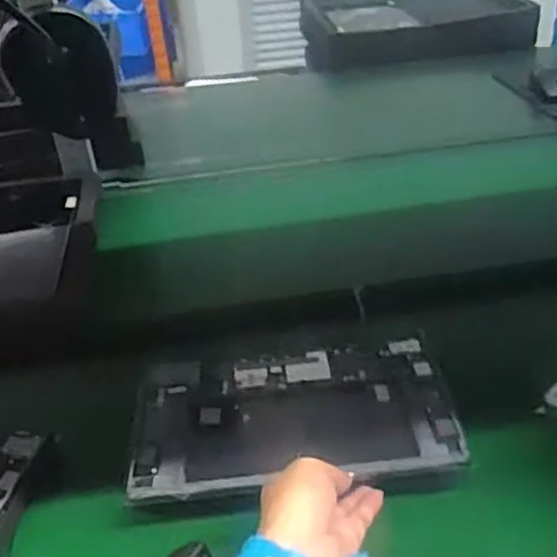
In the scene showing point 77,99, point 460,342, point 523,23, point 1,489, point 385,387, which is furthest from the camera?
point 523,23

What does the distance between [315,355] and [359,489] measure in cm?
16.1

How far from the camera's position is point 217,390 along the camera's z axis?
625 mm

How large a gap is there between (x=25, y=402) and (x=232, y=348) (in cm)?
19.2

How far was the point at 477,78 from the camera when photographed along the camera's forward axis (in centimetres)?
125.0

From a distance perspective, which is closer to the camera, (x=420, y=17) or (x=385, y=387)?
(x=385, y=387)

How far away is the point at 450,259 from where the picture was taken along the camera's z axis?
996mm

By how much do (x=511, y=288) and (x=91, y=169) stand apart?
57.0 cm

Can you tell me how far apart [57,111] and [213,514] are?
0.624 metres

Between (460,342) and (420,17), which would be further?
(420,17)

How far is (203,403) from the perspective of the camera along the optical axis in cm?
61.2

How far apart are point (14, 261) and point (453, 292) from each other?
0.502m

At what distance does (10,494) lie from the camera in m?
0.559

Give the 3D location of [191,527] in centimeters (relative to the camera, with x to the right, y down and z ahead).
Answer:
(-6.3, 18.2, 53.1)

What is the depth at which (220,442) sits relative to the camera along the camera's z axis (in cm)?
57.9

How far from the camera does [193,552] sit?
40.0cm

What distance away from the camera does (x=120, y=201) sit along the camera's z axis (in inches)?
38.43

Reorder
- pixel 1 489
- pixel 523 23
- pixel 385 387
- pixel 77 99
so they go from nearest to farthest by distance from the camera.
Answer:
pixel 1 489 → pixel 385 387 → pixel 77 99 → pixel 523 23

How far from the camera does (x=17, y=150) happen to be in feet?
3.214

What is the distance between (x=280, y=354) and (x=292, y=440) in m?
0.107

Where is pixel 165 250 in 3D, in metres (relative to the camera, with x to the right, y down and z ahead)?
(-0.147, -0.036, 0.942)

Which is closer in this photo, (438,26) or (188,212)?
(188,212)

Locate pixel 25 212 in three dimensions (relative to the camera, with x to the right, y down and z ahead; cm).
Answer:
(-33.4, -8.7, 96.0)
